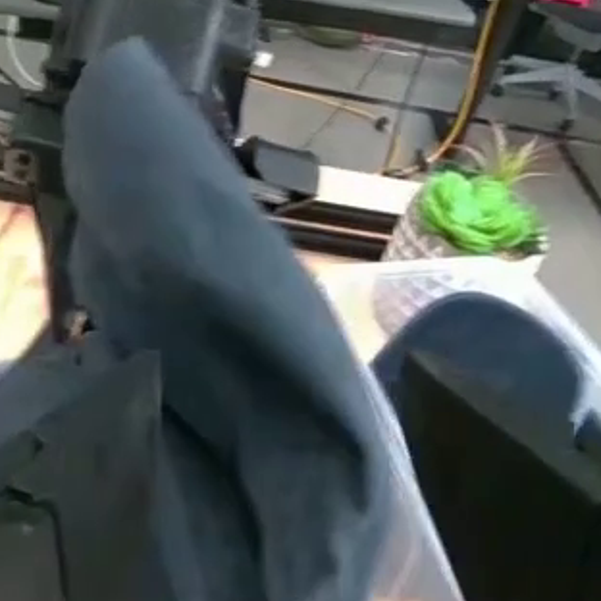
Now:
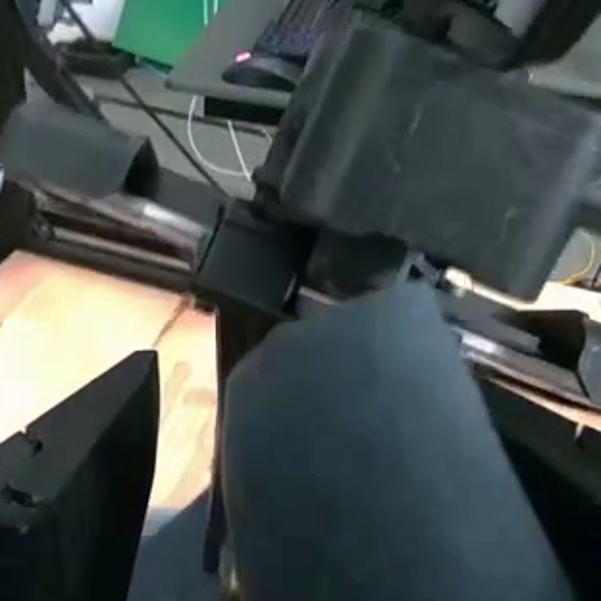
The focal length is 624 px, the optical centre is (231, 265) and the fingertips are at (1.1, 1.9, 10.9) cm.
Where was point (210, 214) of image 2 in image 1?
[15, 104]
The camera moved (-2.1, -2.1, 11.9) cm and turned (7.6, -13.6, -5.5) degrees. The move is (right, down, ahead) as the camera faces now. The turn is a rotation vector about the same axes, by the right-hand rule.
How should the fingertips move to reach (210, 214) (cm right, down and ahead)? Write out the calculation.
Match in image 1: (15, 104)
Lens distortion: too large to triangulate
Estimated depth ≈ 16.1 cm
Right of the camera = (x - centre x) * depth / focal length = (210 - 231) * 16.1 / 624 = -0.5 cm
Down from the camera = (y - centre y) * depth / focal length = (214 - 265) * 16.1 / 624 = -1.3 cm
From the fingertips = (right, down, depth) - fingertips = (-0.5, -1.3, 16.1) - (1.1, 1.9, 10.9) = (-1.6, -3.2, 5.2) cm
Between the fingers? no
